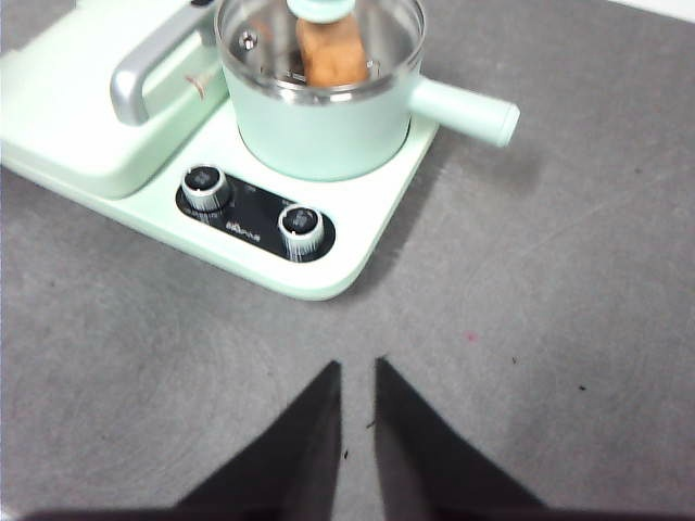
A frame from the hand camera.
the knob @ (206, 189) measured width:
3cm
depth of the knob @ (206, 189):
37cm
